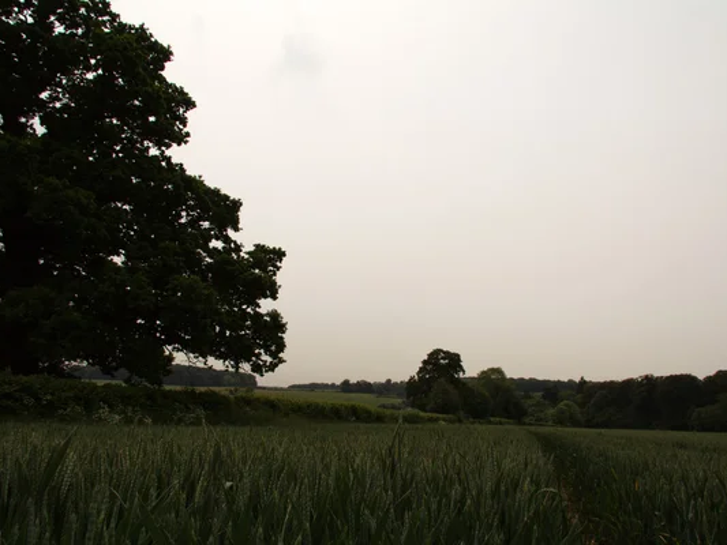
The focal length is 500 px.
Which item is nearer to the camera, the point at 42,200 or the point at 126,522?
the point at 126,522

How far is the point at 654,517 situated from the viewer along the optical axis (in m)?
3.65

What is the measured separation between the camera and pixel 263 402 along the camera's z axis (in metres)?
31.7

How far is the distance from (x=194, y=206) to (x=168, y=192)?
1.50 metres

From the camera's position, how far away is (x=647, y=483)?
424 cm

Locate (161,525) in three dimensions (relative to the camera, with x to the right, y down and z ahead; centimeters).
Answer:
(-41, 51, 100)

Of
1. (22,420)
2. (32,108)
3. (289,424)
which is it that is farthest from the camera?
(289,424)

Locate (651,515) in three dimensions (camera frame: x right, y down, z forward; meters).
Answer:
(2.14, 1.81, 3.74)

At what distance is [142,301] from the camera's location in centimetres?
1696

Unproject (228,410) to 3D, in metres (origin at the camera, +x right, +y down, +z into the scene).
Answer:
(-6.55, 6.70, 23.91)

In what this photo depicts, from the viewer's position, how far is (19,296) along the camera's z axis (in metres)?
16.4

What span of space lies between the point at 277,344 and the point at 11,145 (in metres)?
12.4

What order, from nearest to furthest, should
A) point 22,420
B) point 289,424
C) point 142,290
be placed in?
point 22,420 < point 142,290 < point 289,424

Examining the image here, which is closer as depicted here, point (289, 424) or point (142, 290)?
point (142, 290)

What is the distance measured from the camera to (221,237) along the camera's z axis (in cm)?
2385

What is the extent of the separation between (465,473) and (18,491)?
68.6 inches

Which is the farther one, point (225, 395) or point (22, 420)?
point (225, 395)

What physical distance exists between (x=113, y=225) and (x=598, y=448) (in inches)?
719

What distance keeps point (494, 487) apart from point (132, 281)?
17457mm

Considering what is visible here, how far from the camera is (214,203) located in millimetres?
23980

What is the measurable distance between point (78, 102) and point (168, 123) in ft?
11.9

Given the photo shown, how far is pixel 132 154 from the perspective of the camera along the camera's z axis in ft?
70.1

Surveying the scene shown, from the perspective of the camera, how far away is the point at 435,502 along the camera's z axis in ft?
5.12
